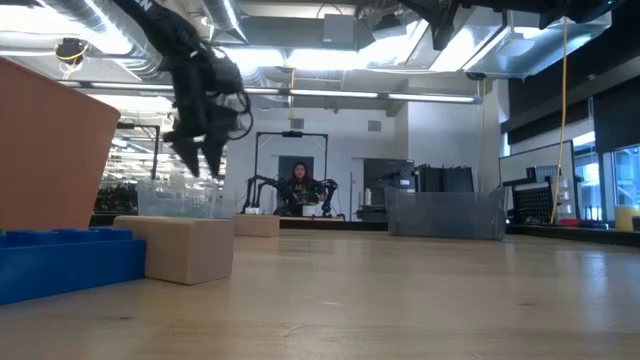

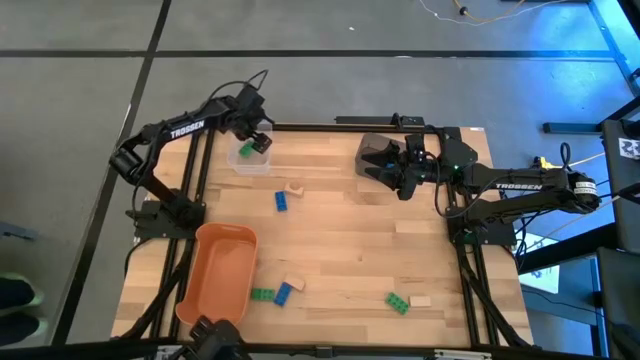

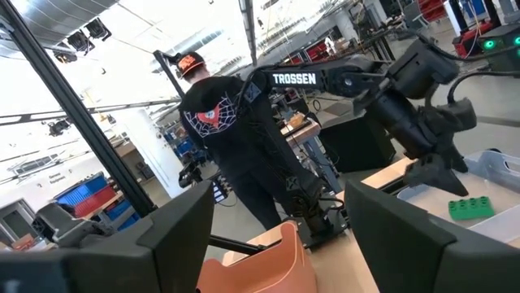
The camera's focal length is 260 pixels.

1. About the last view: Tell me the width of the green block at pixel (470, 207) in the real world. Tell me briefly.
The real width of the green block at pixel (470, 207) is roughly 1.5 inches.
